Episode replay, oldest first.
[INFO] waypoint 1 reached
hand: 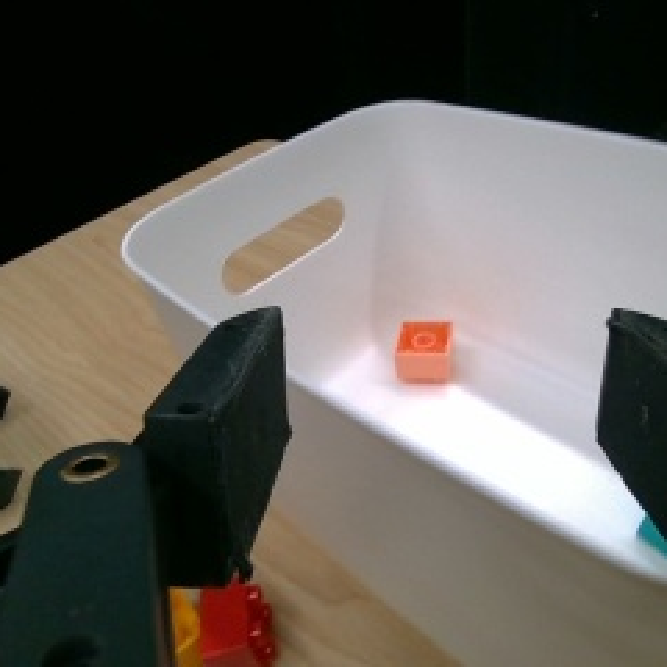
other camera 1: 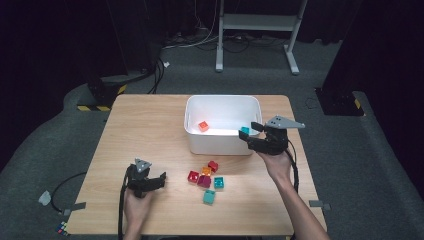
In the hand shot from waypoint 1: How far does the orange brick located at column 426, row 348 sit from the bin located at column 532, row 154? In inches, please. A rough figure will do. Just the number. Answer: 5
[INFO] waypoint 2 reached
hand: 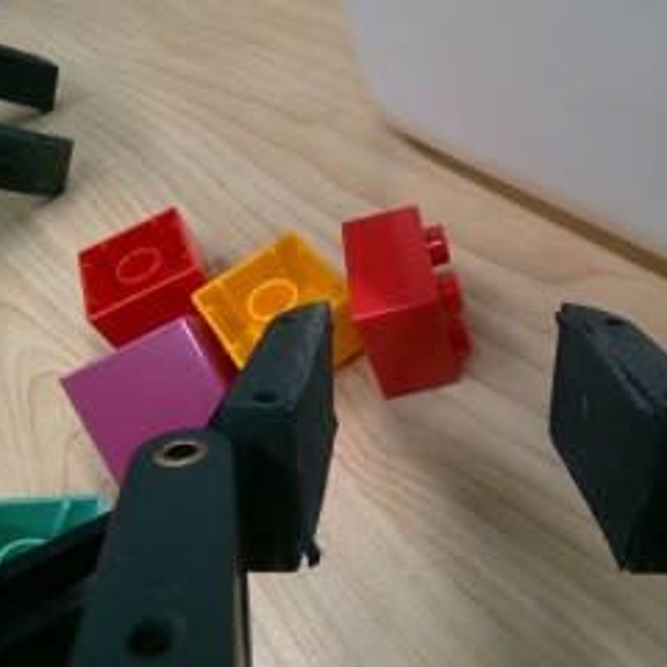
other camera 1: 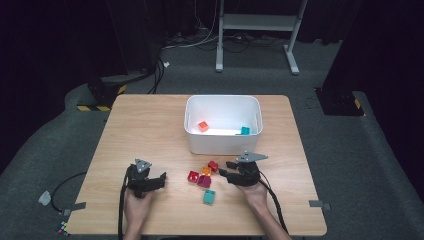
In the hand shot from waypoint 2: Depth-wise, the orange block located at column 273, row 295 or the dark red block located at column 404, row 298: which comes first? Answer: dark red block
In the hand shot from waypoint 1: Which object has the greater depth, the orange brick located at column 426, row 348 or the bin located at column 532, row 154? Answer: orange brick
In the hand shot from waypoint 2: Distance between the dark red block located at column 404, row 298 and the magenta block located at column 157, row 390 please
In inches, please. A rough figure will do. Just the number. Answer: 2
